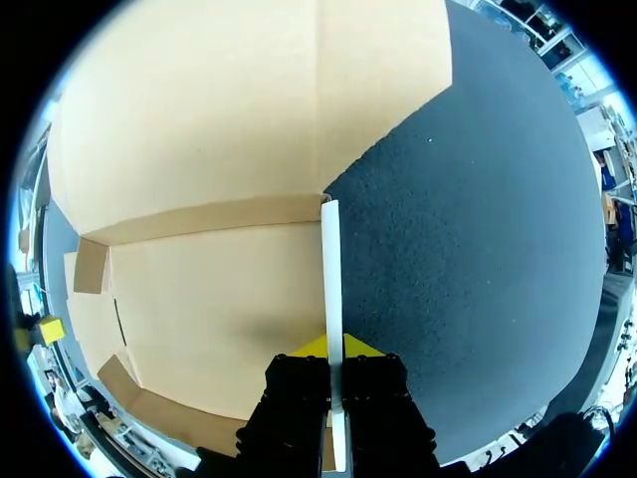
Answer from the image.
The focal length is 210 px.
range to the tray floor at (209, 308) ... 3.9 inches.
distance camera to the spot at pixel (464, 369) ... 4.3 inches.
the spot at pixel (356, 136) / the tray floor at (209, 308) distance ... 4.9 inches.
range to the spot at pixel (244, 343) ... 3.9 inches.
